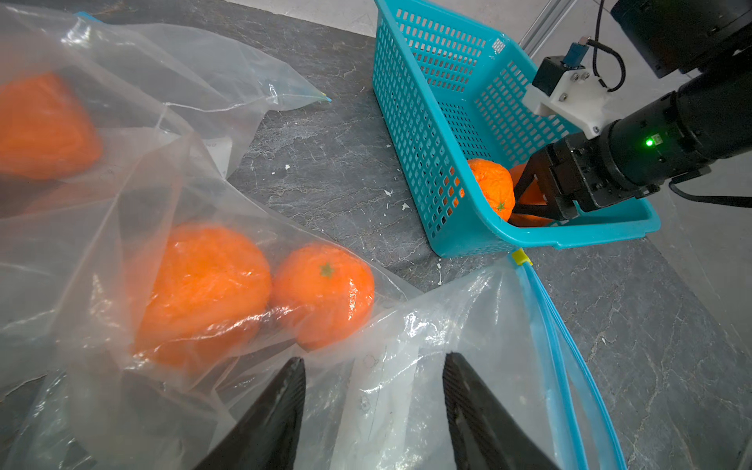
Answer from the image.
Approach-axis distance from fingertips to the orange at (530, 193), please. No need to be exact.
~19 cm
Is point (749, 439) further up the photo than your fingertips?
no
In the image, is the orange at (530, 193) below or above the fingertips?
above
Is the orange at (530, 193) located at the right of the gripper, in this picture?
yes
